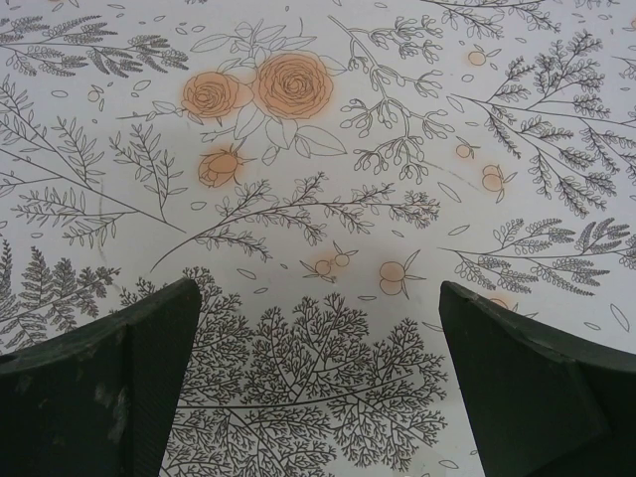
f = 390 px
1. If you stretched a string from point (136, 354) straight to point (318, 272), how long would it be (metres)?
0.087 m
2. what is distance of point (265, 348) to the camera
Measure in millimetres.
163 mm
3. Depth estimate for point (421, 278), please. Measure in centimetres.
17.2 cm
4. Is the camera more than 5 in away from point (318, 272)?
yes
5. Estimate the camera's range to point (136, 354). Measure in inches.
4.0 in
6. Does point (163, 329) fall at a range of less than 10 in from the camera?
yes
